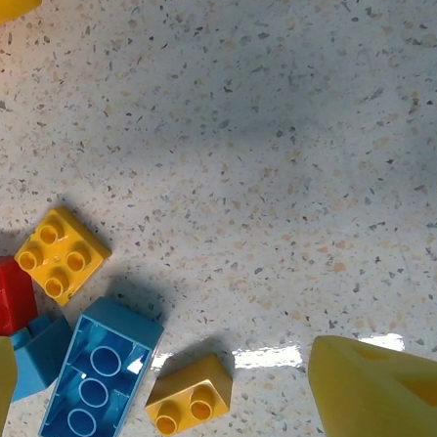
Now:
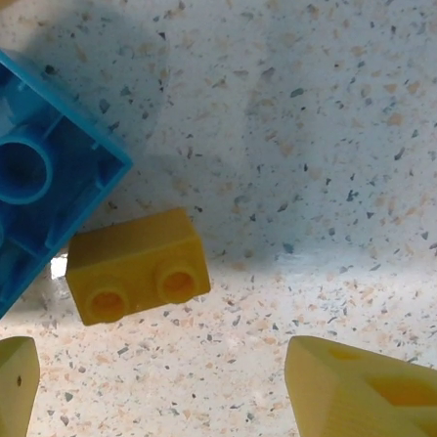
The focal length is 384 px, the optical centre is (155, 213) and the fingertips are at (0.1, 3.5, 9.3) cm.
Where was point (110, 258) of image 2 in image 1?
[165, 396]
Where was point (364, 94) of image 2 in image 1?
[305, 258]
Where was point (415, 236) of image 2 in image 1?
[409, 343]
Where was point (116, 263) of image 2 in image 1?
[168, 399]
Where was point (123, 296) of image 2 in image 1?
[173, 420]
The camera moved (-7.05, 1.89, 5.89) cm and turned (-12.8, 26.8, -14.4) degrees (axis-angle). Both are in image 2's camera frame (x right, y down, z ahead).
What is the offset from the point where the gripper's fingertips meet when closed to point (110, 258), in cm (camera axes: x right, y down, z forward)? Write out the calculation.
In image 1: (165, 396)
Lens distortion: small
Corrected for the turn = (165, 396) rotated by (12.8, -26.8, 14.4) degrees = (-58, 288)
Disparity in x = -58 - 110 = -168 px
Pixels from centre = -58 - 155 = -213 px
Depth = (focal length * move right - pixels from centre * move ahead) / disparity = (384 * (-7.05) - (-213) * 5.89) / (-168) = (-2707.2 - (-1254.57)) / (-168) = -1452.63 / (-168) = 8.6 cm
Right of the camera = (x - centre x) * depth / focal length = (110 - 155) * 8.6 / 384 = -1.0 cm
Down from the camera = (y - centre y) * depth / focal length = (258 - 213) * 8.6 / 384 = 1.0 cm
From the fingertips = (right, down, depth) - fingertips = (-1.0, 1.0, 8.6) - (0.1, 3.5, 9.3) = (-1.1, -2.5, -0.7) cm
Between the fingers? no
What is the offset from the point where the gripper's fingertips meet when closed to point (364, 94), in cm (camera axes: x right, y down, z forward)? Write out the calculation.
In image 1: (305, 258)
Lens distortion: small
Corrected for the turn = (305, 258) rotated by (12.8, -26.8, 14.4) degrees = (115, 183)
Disparity in x = 115 - 364 = -249 px
Pixels from centre = 115 - 155 = -40 px
Depth = (focal length * move right - pixels from centre * move ahead) / disparity = (384 * (-7.05) - (-40) * 5.89) / (-249) = (-2707.2 - (-235.6)) / (-249) = -2471.6 / (-249) = 9.9 cm
Right of the camera = (x - centre x) * depth / focal length = (364 - 155) * 9.9 / 384 = 5.4 cm
Down from the camera = (y - centre y) * depth / focal length = (94 - 213) * 9.9 / 384 = -3.1 cm
From the fingertips = (right, down, depth) - fingertips = (5.4, -3.1, 9.9) - (0.1, 3.5, 9.3) = (5.3, -6.6, 0.6) cm
Between the fingers? no
